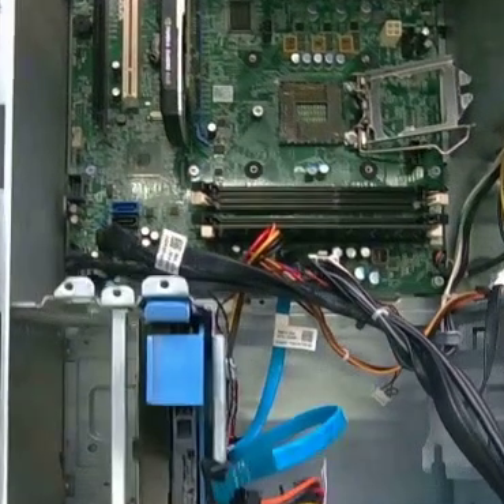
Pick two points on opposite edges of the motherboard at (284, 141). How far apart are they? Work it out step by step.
Physical size ≈ 24.7 cm
Edges: (69, 138), (459, 145)
Size in pixels = √((459 − 69)² + (145 − 138)²) = 390 px
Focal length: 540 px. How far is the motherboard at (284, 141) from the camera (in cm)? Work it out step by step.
Depth = focal length × physical size ÷ size in pixels = 540 × 24.7 ÷ 390 = 34.2 cm
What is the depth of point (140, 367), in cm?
20.7
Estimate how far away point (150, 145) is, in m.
0.350
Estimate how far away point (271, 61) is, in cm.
35.6
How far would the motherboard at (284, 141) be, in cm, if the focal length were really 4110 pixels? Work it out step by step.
Depth = focal length × physical size ÷ size in pixels = 4110 × 24.7 ÷ 390 = 260.3 cm
